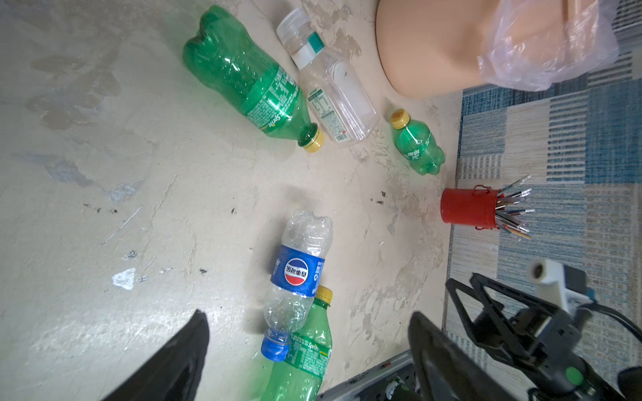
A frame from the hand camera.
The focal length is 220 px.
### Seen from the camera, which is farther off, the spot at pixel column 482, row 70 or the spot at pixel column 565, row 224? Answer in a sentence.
From the camera's viewpoint, the farther of the spot at pixel column 482, row 70 and the spot at pixel column 565, row 224 is the spot at pixel column 565, row 224.

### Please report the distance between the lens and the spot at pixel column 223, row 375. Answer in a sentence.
The z-distance from the camera to the spot at pixel column 223, row 375 is 25.0 cm.

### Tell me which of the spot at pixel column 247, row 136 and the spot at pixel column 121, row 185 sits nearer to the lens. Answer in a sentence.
Comparing how far the spot at pixel column 247, row 136 and the spot at pixel column 121, row 185 are from the camera, the nearer is the spot at pixel column 121, row 185.

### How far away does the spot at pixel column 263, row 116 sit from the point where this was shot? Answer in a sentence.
From the viewpoint of this photo, the spot at pixel column 263, row 116 is 22.2 cm away.

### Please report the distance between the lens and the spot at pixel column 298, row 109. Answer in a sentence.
From where the picture was taken, the spot at pixel column 298, row 109 is about 23.3 cm away.

